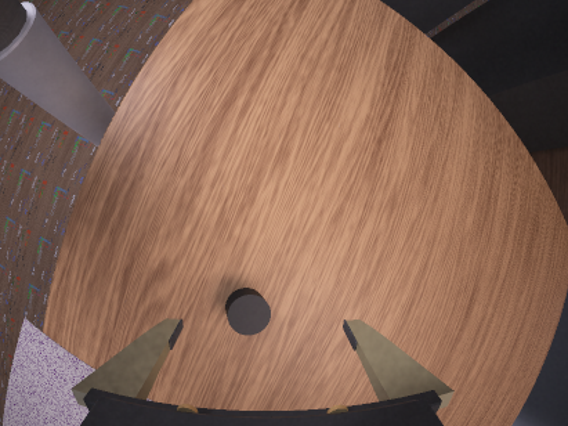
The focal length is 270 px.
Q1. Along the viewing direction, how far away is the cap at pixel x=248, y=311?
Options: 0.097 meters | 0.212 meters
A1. 0.212 meters

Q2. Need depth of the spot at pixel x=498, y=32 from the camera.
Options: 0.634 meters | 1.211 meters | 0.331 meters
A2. 0.634 meters

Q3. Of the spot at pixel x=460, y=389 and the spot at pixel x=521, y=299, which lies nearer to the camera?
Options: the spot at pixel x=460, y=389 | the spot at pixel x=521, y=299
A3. the spot at pixel x=460, y=389

